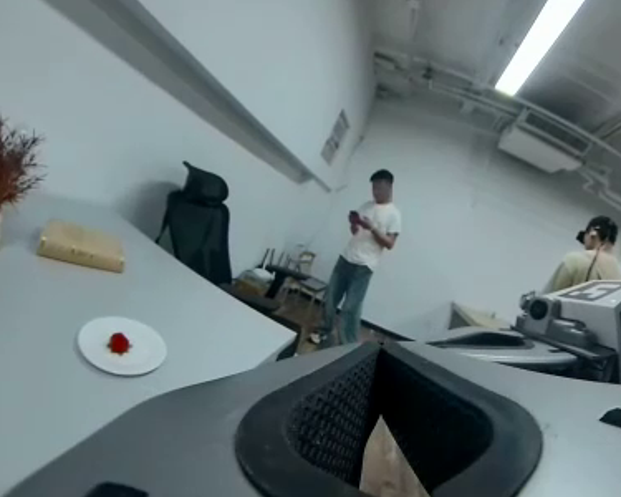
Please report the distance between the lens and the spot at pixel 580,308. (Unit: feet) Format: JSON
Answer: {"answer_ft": 0.4}
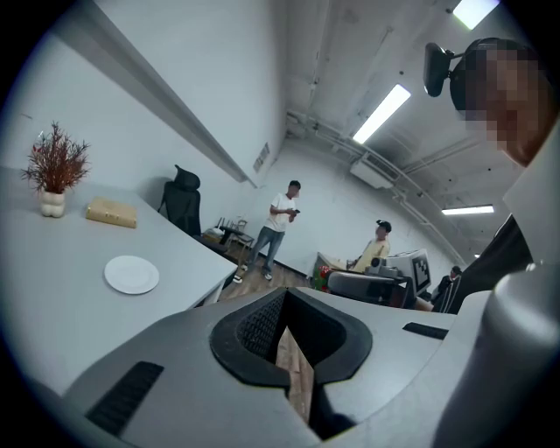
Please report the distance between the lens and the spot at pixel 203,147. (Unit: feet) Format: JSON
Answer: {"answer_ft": 3.8}
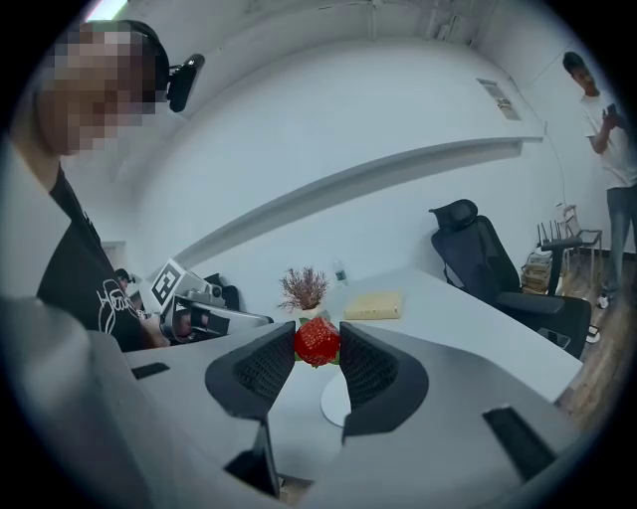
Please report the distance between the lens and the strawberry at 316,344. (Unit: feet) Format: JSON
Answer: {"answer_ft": 0.3}
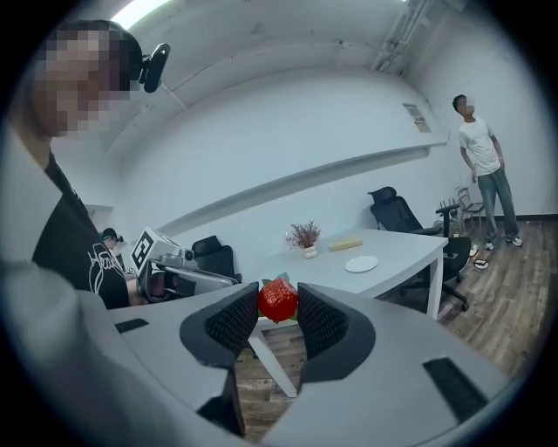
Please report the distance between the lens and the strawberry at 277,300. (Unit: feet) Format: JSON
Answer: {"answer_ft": 0.3}
